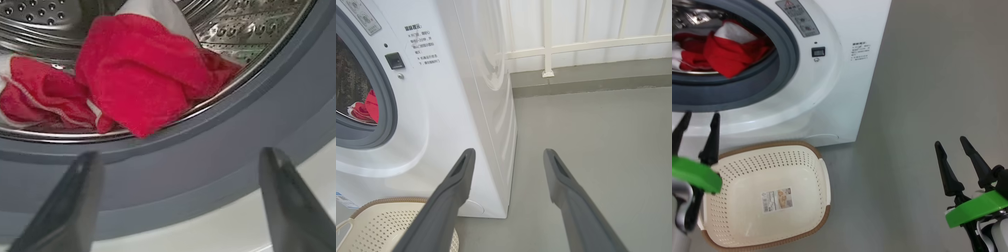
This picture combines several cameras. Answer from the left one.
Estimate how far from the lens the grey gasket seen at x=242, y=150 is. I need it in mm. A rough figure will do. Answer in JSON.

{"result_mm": 235}

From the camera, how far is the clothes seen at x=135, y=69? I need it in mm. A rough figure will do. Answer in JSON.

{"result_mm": 249}

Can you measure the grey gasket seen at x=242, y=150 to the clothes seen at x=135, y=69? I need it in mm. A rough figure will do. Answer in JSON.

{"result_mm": 83}

